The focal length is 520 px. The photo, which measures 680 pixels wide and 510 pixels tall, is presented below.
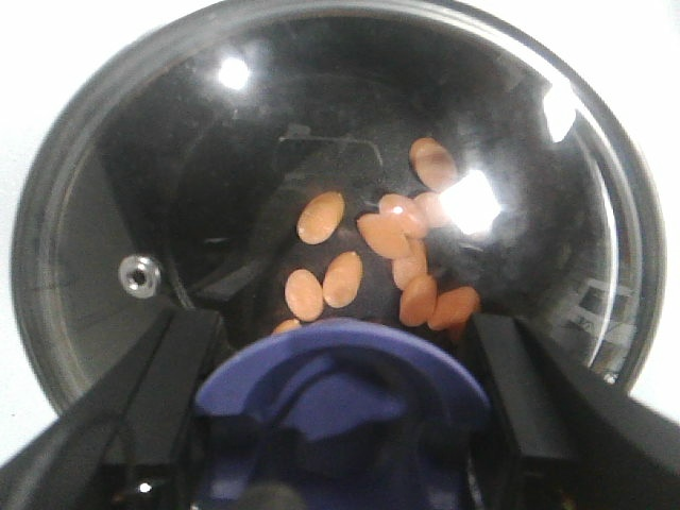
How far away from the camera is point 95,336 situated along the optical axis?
0.755 ft

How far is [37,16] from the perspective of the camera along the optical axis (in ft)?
0.75

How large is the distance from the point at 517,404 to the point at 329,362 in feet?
0.11

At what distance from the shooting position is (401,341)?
91mm

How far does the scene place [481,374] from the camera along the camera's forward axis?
99 mm

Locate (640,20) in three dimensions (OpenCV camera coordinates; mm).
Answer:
(135, -95, 238)

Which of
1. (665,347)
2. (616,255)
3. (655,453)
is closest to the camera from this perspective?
(655,453)

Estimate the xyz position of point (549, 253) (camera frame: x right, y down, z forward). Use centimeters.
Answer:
(9.3, 1.0, 23.2)

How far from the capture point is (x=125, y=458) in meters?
0.07

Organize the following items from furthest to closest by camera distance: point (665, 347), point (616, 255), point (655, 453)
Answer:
1. point (665, 347)
2. point (616, 255)
3. point (655, 453)

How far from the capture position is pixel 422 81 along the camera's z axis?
227mm

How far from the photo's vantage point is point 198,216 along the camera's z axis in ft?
0.76

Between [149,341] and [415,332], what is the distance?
16.8 cm

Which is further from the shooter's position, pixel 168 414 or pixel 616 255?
pixel 616 255

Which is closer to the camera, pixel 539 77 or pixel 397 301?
pixel 539 77

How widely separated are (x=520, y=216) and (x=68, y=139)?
0.639 ft

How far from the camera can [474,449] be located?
92 millimetres

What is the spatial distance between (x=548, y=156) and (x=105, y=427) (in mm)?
208

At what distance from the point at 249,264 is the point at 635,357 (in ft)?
0.57

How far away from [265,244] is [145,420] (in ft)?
0.53

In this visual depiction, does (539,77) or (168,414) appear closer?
(168,414)

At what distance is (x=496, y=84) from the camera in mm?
227

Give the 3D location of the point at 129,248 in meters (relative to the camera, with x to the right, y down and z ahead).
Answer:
(-0.093, 0.007, 0.230)
